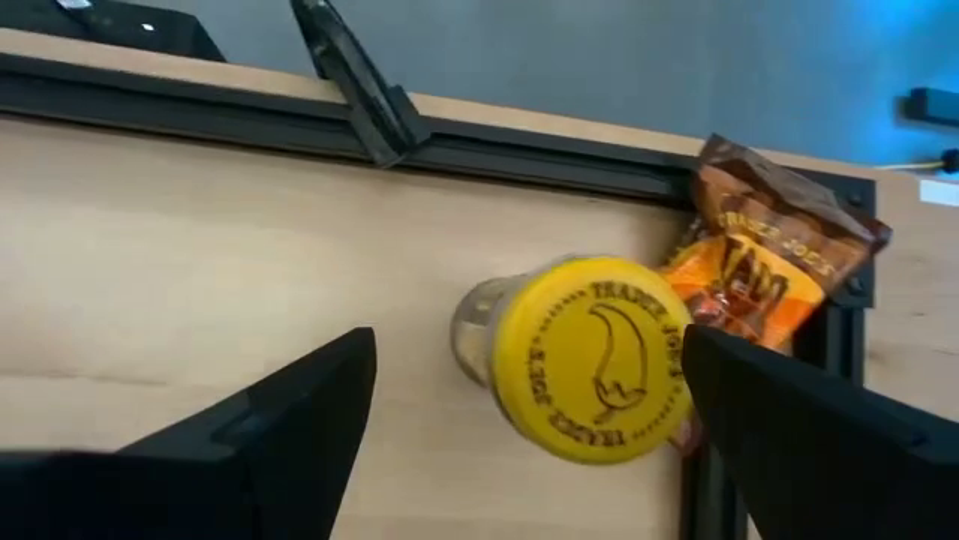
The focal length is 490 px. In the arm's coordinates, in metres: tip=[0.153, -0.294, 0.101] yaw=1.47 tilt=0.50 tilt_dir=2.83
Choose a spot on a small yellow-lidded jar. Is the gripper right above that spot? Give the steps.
Small yellow-lidded jar: at (583, 357)
Going straight down, the gripper lands at: (523, 348)
Error right in the picture ≈ 0.014 m
Error up in the picture ≈ -0.003 m
Picture right, in the arm's axes = (cos(yaw), sin(yaw)) = (cos(1.47), sin(1.47)) = (0.101, 0.995)
Picture up, in the arm's axes = (-sin(yaw), cos(yaw)) = (-0.995, 0.101)
Move = error right × picture right + error up × picture up = 0.014 × (0.101, 0.995) + (-0.003) × (-0.995, 0.101) = (0.004, 0.014) m
New position = tip + move = (0.153, -0.294) + (0.004, 0.014) = (0.157, -0.280) m
Distance to move = √(0.004² + 0.014²) = 0.015 m
Lined up (within 0.02 m)? 0.015 < 0.02, so yes
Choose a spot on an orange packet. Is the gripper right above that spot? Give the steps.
Orange packet: at (757, 257)
Going straight down, the gripper lands at: (523, 348)
Error right in the picture ≈ 0.112 m
Error up in the picture ≈ 0.033 m
Picture right, in the arm's axes = (cos(yaw), sin(yaw)) = (cos(1.47), sin(1.47)) = (0.101, 0.995)
Picture up, in the arm's axes = (-sin(yaw), cos(yaw)) = (-0.995, 0.101)
Move = error right × picture right + error up × picture up = 0.112 × (0.101, 0.995) + 0.033 × (-0.995, 0.101) = (-0.022, 0.115) m
New position = tip + move = (0.153, -0.294) + (-0.022, 0.115) = (0.131, -0.179) m
Distance to move = √((-0.022)² + 0.115²) = 0.117 m
Lined up (within 0.02 m)? 0.117 ≥ 0.02, so no
